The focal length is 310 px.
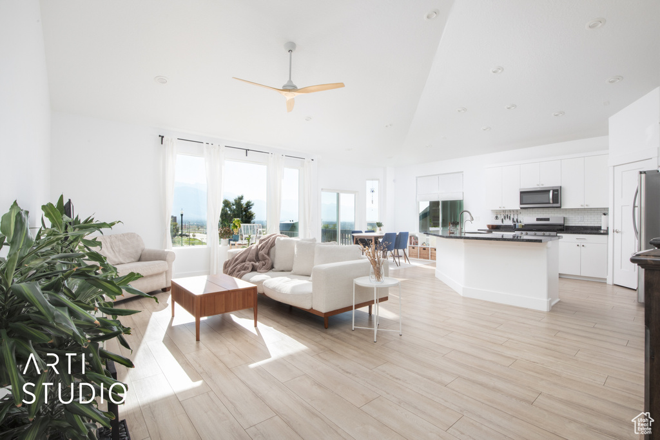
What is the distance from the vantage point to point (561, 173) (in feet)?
21.1

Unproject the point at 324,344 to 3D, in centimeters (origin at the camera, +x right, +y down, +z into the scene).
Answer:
(-5, 114, 281)

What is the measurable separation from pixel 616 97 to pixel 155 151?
25.0ft

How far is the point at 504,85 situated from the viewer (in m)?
4.35

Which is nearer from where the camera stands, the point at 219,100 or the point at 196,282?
the point at 196,282

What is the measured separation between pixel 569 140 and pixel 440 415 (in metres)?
7.11

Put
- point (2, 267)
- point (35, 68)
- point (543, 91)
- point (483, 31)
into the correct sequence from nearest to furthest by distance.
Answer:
point (2, 267) → point (35, 68) → point (483, 31) → point (543, 91)

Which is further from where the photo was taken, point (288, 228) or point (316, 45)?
point (288, 228)

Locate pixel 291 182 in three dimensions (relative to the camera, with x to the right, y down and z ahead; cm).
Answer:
(-100, -98, 803)

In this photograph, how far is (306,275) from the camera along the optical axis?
4.18 m

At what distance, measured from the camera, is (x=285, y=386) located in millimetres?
2102

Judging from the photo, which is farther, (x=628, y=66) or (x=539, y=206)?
(x=539, y=206)

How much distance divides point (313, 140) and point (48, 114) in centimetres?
433

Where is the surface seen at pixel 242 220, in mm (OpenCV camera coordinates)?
(-2026, 22, 7102)

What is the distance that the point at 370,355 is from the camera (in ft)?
8.45

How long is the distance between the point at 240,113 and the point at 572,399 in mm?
5307

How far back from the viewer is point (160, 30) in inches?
121

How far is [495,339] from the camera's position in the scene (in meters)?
2.92

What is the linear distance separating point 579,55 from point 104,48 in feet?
17.4

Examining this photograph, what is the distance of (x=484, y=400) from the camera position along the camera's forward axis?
193 cm

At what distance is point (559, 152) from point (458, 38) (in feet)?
16.1

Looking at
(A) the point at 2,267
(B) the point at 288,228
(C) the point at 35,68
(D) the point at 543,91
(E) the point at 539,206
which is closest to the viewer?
(A) the point at 2,267

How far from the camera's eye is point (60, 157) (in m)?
4.93
